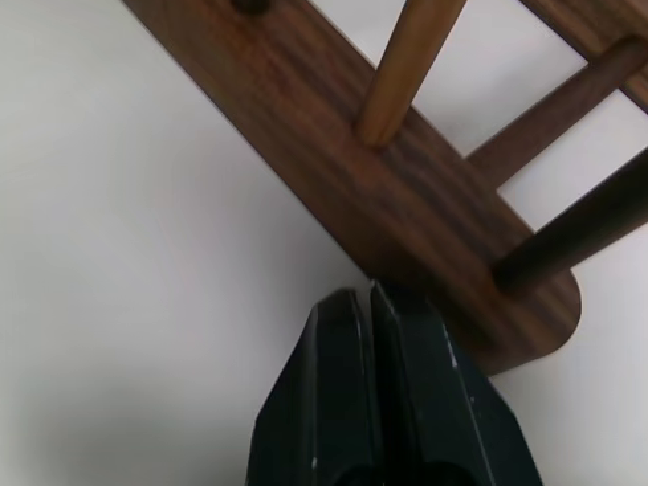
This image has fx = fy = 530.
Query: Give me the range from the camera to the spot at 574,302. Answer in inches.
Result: 3.9 in.
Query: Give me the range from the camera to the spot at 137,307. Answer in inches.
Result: 4.1 in.
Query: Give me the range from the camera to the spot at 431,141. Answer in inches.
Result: 4.2 in.
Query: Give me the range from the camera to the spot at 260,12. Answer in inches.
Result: 4.4 in.
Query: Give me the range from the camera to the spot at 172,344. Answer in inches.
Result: 4.1 in.
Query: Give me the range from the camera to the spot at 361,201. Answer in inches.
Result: 3.9 in.
